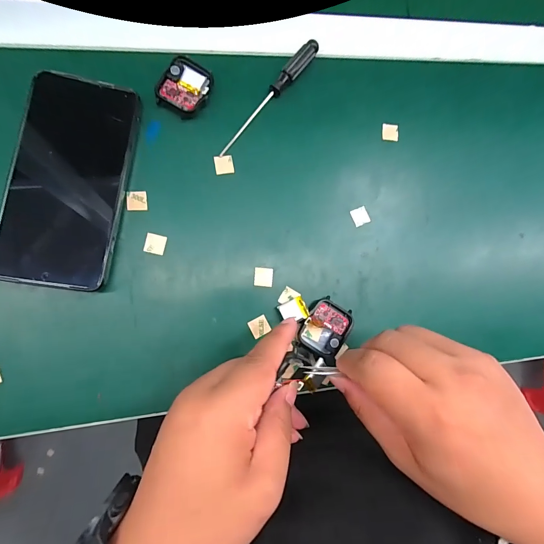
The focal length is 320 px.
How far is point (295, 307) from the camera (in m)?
0.263
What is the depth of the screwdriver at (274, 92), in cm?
27.9
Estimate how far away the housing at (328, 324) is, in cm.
27.2
